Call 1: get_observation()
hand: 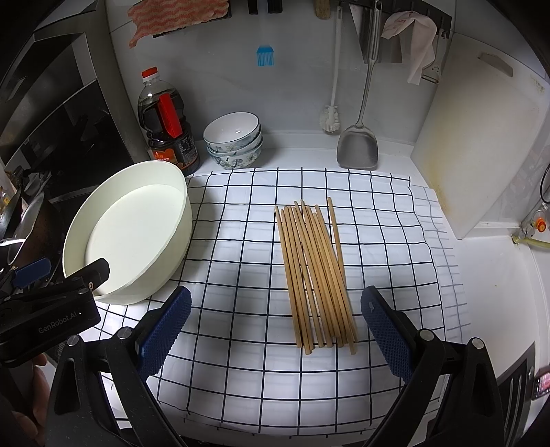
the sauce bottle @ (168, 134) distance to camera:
354 millimetres
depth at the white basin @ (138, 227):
333 millimetres
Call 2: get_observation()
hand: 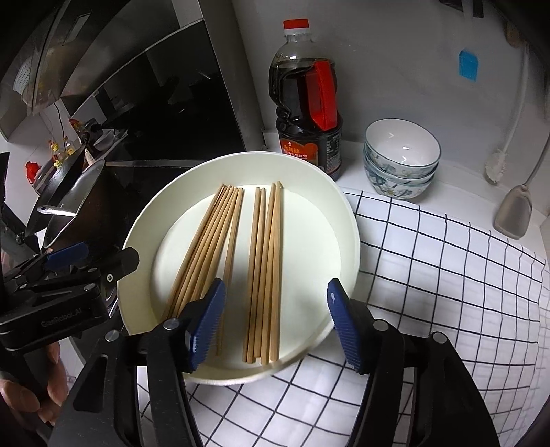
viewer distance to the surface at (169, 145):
425 millimetres
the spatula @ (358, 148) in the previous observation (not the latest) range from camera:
384 millimetres
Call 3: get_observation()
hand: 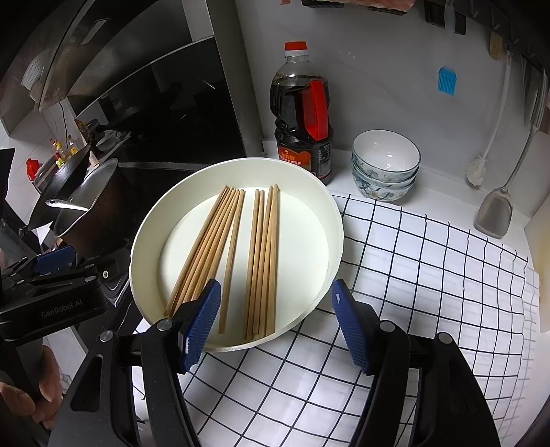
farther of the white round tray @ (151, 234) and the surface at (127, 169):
the surface at (127, 169)
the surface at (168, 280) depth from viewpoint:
283 millimetres
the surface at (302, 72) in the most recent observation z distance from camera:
237 millimetres
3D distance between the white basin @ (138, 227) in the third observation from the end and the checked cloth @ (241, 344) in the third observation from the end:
277 millimetres
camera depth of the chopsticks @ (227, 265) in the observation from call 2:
253 millimetres
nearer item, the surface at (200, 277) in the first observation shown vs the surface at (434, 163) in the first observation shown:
the surface at (200, 277) in the first observation shown
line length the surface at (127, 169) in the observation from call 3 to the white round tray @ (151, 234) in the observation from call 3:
507 millimetres
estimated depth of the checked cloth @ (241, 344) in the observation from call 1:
249 millimetres
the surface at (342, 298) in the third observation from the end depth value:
277 millimetres
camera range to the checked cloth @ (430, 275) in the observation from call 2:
222 millimetres
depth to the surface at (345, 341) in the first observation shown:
245 millimetres
